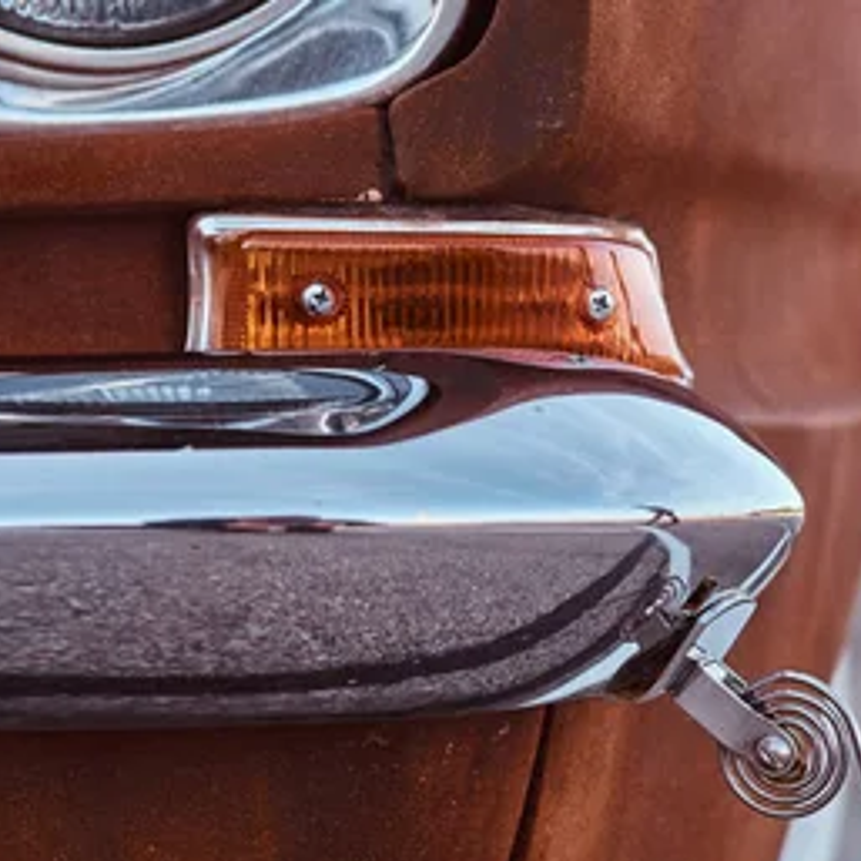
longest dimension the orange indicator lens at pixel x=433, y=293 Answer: 0.15 meters
